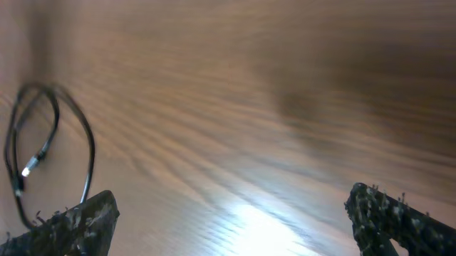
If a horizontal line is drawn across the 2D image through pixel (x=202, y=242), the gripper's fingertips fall above it.
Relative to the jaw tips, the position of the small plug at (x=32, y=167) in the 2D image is higher.
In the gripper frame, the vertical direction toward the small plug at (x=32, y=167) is down.
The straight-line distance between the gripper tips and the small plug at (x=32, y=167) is 36 centimetres.
